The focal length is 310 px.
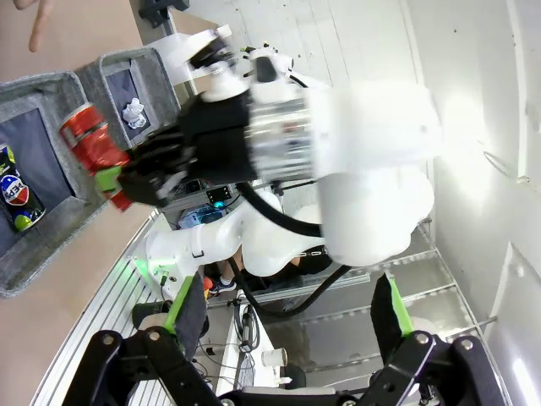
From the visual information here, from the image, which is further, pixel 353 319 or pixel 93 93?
pixel 353 319

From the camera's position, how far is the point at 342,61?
9.680ft

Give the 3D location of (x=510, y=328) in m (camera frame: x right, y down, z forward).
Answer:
(2.125, 1.086, 2.003)

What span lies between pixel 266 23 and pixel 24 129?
3077 millimetres

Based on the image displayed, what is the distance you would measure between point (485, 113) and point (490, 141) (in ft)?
0.733

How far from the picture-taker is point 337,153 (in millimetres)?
252

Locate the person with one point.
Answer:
(41, 25)

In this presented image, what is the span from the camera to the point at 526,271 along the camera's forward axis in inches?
69.67

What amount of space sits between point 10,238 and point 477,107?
276.3cm

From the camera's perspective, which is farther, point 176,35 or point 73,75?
point 176,35

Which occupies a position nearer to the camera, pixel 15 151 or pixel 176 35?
pixel 15 151

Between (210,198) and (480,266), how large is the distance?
2575 millimetres

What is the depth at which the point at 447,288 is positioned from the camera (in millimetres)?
3056

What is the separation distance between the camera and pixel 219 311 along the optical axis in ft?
3.675

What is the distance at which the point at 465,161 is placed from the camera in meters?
2.464

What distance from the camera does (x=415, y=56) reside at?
2794mm

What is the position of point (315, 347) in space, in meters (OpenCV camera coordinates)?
(0.454, 1.510, 3.069)

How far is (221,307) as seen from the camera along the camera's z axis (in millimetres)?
1133
